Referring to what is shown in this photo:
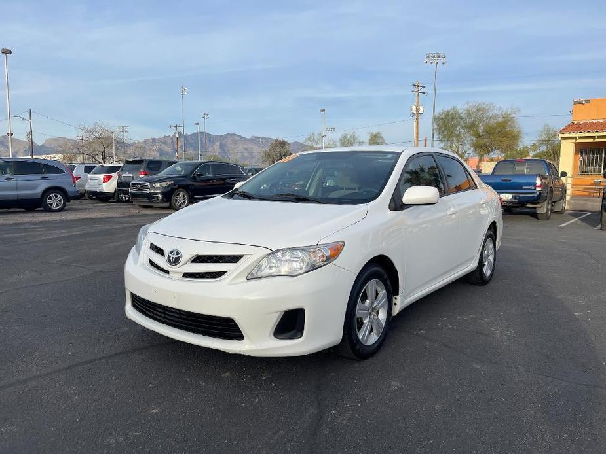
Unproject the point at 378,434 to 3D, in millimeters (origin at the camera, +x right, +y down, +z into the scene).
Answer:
(409, 1118, 2609)

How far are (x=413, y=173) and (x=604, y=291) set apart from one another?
2.99 m

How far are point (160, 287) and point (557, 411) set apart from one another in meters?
2.55

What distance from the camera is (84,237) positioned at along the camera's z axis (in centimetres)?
948

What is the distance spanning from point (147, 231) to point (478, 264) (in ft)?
12.1

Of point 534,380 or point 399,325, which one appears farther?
point 399,325

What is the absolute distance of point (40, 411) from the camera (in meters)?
2.83

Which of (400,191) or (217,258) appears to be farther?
(400,191)

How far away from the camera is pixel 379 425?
2.70 m

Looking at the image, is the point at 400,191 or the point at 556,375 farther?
the point at 400,191

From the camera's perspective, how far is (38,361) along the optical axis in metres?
3.51

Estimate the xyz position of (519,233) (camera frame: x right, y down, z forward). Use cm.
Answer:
(483, 14, 1080)

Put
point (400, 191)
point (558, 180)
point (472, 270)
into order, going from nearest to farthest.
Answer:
1. point (400, 191)
2. point (472, 270)
3. point (558, 180)

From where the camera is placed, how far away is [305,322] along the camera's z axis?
3006 millimetres

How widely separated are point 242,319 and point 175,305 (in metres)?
0.48

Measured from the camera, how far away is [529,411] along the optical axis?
2859mm

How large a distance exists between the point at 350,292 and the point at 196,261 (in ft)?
3.39

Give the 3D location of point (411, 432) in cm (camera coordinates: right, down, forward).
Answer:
(59, 112, 263)

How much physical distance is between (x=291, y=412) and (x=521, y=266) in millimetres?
5232

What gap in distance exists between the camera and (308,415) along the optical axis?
2.80 meters

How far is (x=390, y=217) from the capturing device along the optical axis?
3732 millimetres

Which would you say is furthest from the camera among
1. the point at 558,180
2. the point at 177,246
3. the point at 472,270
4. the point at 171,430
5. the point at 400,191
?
the point at 558,180

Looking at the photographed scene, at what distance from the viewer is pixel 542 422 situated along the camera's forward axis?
8.96ft
